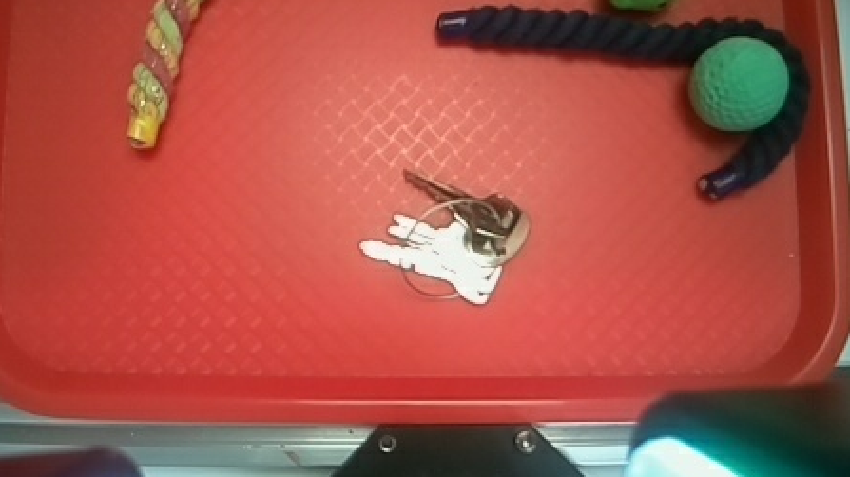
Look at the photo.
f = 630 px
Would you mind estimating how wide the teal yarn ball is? 4.2 cm
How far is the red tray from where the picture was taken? 28.3 cm
